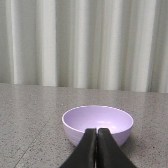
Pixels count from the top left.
[request] The lavender bowl at (97,118) — depth? Use cm. A rough figure will do. Tell me briefly.
[reply] Approximately 44 cm.
